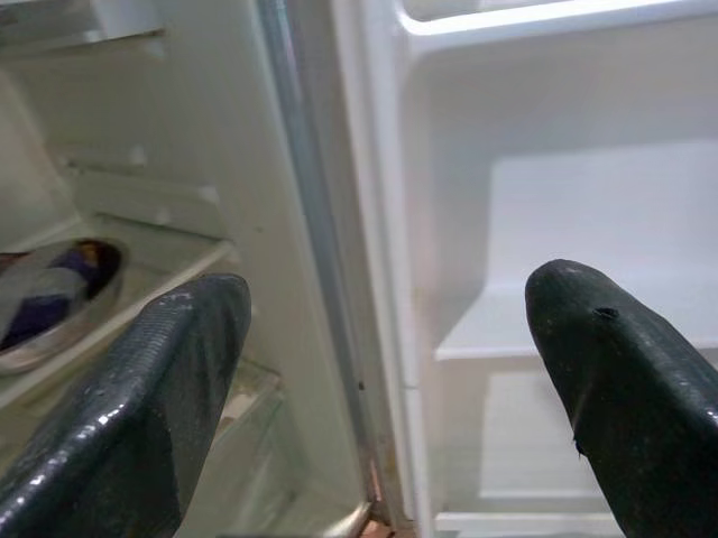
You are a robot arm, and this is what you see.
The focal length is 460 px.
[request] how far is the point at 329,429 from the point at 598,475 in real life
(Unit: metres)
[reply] About 0.497 metres, straight-line.
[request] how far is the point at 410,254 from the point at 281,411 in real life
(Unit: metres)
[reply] About 0.364 metres, straight-line.
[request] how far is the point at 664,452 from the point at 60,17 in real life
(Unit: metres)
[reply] About 0.381 metres, straight-line.
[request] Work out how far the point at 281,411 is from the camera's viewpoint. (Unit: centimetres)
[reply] It's 54.9 centimetres away.
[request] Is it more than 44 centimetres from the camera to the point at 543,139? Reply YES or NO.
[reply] NO
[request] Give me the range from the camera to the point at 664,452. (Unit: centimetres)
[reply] Estimated at 6.1 centimetres.
